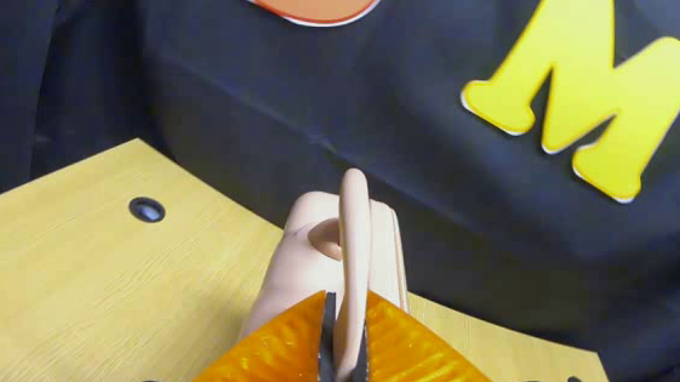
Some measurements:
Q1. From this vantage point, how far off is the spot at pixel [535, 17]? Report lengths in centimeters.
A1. ~41.5 centimeters

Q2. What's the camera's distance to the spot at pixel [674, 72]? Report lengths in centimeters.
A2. ~39.1 centimeters

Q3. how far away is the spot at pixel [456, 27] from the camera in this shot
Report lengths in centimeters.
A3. ~44.6 centimeters

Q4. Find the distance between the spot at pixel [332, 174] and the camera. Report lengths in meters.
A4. ~0.558 meters

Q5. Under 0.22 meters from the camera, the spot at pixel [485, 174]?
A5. Nope

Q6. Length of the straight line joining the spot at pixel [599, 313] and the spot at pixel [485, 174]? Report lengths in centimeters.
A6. ~43.1 centimeters

